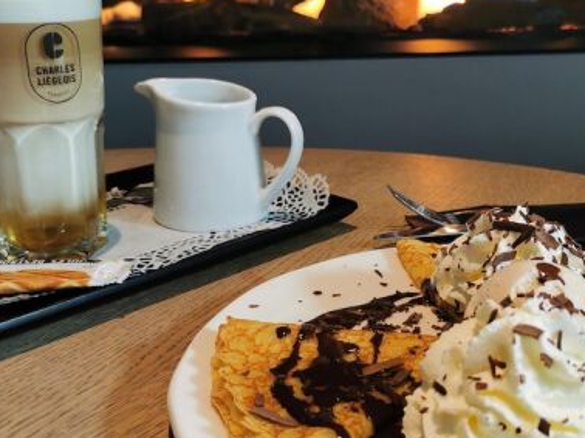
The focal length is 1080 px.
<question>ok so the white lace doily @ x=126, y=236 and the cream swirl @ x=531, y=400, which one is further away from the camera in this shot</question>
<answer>white lace doily</answer>
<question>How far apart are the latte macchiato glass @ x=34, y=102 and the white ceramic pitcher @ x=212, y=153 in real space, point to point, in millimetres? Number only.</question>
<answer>92</answer>
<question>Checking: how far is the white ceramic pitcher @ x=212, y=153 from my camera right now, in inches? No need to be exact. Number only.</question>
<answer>21</answer>
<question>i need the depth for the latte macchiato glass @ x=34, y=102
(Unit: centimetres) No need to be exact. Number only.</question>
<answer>49</answer>
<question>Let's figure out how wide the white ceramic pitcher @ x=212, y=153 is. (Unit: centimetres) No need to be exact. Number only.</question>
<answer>8</answer>
